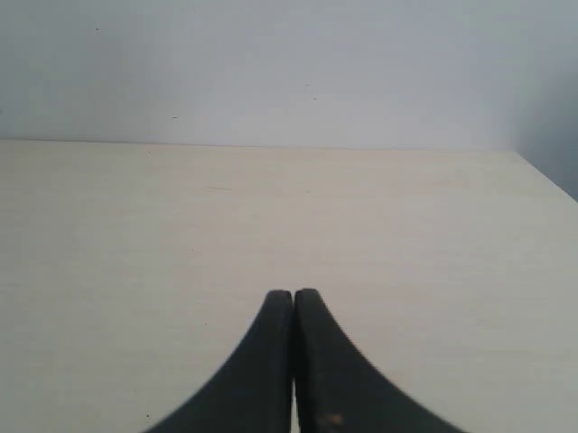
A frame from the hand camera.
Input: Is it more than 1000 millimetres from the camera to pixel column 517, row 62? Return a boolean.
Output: False
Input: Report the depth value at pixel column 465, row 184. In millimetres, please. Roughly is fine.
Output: 594 millimetres
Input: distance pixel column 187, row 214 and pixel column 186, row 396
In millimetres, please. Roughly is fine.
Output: 245 millimetres
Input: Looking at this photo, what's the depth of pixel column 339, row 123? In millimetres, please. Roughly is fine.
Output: 670 millimetres
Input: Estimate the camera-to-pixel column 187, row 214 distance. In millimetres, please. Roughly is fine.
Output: 496 millimetres
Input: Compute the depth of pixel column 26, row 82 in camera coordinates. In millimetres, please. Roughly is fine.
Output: 627 millimetres
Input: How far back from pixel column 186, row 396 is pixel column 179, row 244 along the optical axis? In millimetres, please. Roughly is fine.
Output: 162 millimetres
